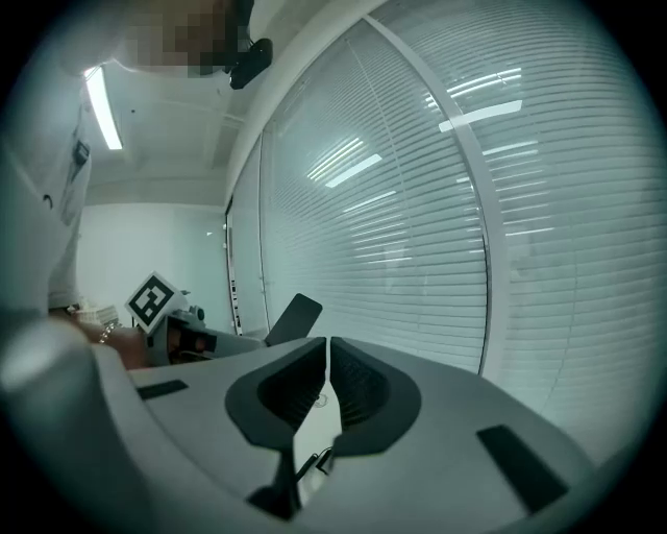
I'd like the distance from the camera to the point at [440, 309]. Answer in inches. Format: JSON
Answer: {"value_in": 11.8}
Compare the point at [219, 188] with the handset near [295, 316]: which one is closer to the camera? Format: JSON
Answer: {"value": "handset near [295, 316]"}
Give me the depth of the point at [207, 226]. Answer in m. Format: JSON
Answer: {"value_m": 2.186}
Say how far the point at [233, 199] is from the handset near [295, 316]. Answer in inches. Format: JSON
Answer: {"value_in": 81.9}
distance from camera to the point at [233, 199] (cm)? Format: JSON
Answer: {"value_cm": 168.3}
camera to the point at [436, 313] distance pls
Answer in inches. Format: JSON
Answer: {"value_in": 12.1}
